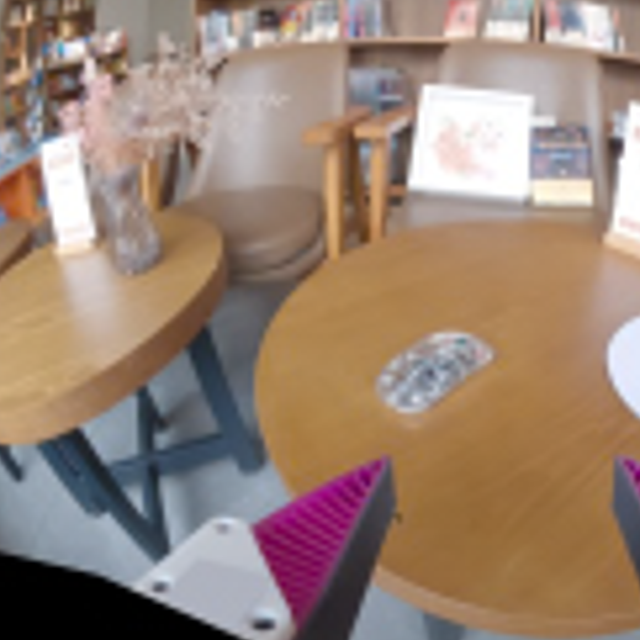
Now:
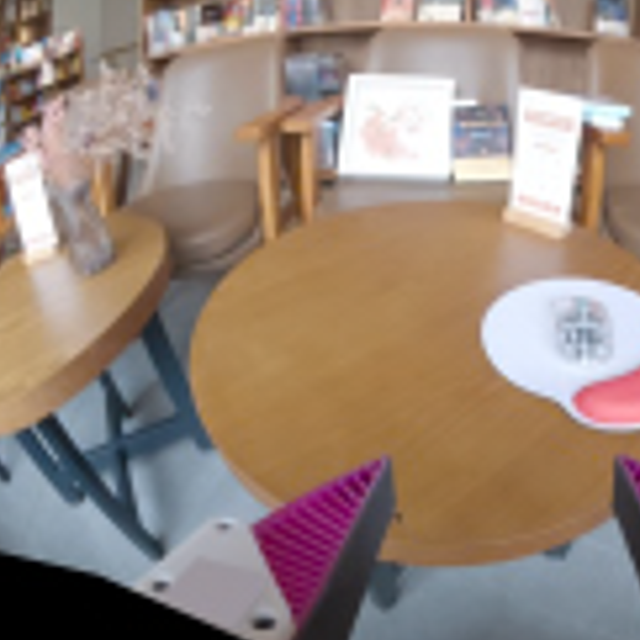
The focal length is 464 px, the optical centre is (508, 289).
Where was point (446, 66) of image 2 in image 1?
[524, 82]
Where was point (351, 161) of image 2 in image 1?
[424, 175]
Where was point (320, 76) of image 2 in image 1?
[381, 89]
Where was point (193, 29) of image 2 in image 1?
[247, 33]
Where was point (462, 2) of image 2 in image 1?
[530, 21]
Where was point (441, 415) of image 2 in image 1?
[576, 462]
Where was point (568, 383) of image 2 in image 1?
out of view
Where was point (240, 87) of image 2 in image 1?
[304, 91]
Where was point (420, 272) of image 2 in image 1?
[526, 296]
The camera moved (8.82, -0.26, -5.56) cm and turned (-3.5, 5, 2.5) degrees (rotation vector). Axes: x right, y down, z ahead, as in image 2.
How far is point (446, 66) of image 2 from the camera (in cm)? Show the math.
In image 1: (524, 82)
Lens distortion: too large to triangulate
Estimated depth: about 120.0 cm
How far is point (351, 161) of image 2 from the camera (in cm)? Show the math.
In image 1: (424, 175)
Lens distortion: too large to triangulate
Estimated depth: about 114.0 cm
